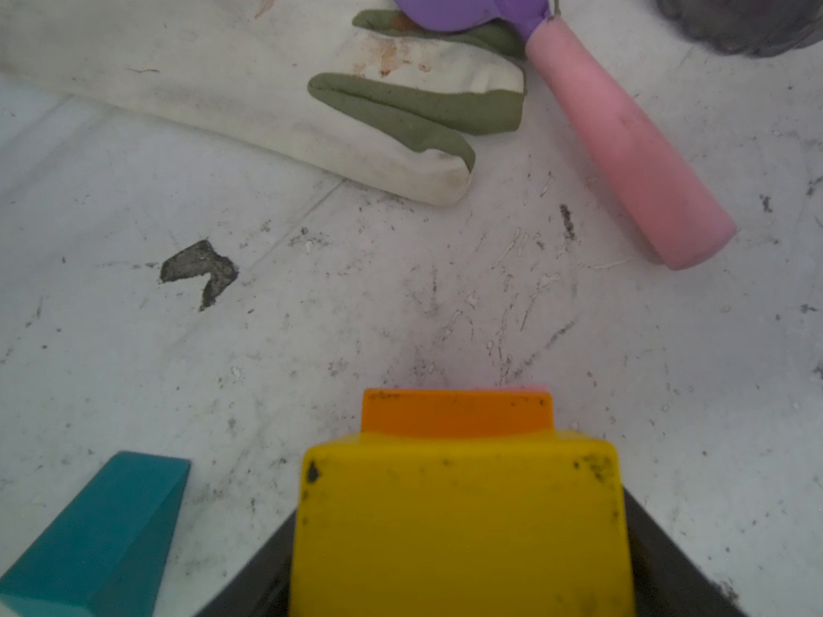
Moving sideways at a steady speed, the pink handle would exit the picture slowest by heading which way, right or left?
a) left b) right

a)

Would rotating the camera to the right push the soiled cream gardening glove further from the centre of view?
a) yes b) no

a)

If the robot turned its wrist camera as little as possible so that the soiled cream gardening glove just slipped out of view, would it turn left or right?
a) left b) right

b)

Moving from the orange block near column 403, row 412 to the pink handle, does the horizontal pixel coordinate increase?
a) no b) yes

b)

For the shortest reach from an image edge to the teal block near column 89, row 570, should the arm enter from the left or right edge?
a) right b) left

b)

Would it be false to say the teal block near column 89, row 570 is to the right of the orange block near column 403, row 412 from the camera's view?
a) no b) yes

b)

